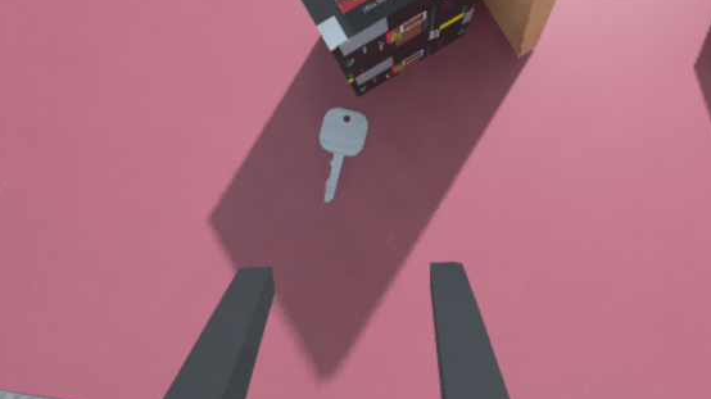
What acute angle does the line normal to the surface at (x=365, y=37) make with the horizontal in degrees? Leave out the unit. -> 0
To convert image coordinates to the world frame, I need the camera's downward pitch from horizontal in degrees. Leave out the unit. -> 84
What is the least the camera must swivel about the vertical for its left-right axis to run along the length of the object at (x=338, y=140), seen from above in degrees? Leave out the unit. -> 76
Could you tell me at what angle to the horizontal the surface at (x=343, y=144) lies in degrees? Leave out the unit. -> 0
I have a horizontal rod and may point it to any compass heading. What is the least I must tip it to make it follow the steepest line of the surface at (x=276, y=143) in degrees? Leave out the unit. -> 0
